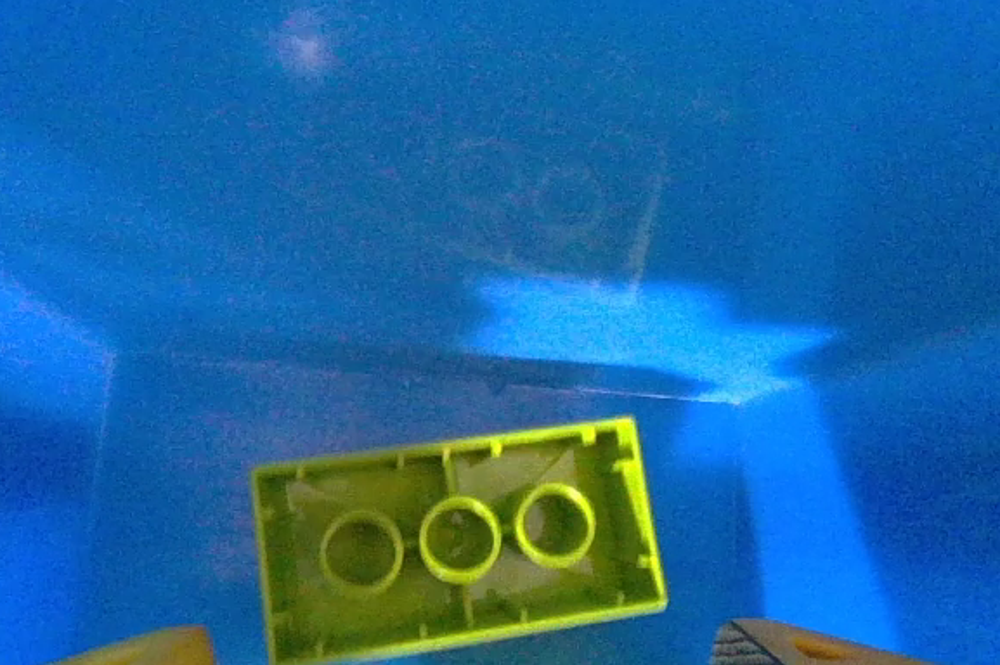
Prompt: need width of the lime-green lego located at 484,539
I need it in mm.
Response: 34 mm

Prompt: Give me a length estimate for the lime-green lego located at 484,539. I need it in mm.
Response: 67 mm

